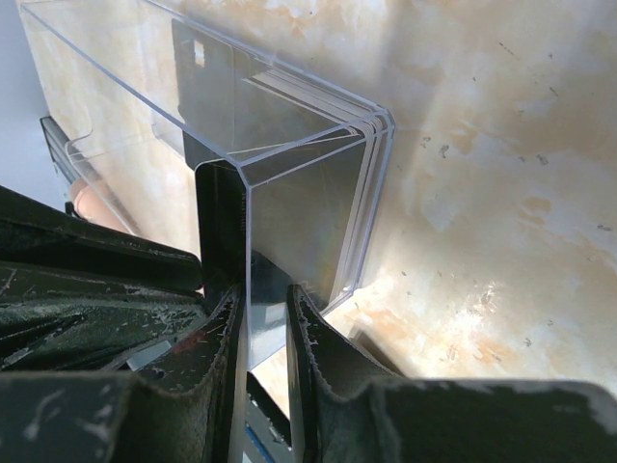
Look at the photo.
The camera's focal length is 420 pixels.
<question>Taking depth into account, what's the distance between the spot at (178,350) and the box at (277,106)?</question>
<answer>about 11.8 centimetres</answer>
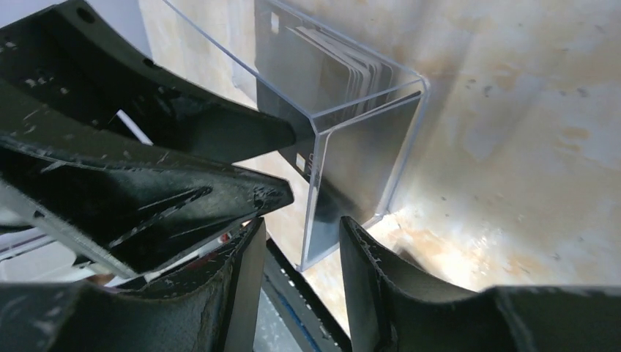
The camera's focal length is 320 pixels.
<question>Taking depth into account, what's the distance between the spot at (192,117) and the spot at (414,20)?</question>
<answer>about 11.5 centimetres</answer>
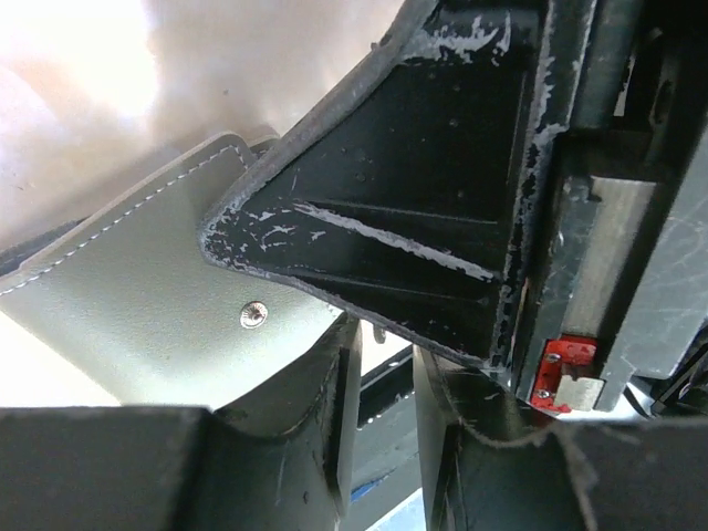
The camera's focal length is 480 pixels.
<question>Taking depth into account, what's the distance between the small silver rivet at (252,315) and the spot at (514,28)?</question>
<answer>about 11.1 centimetres</answer>
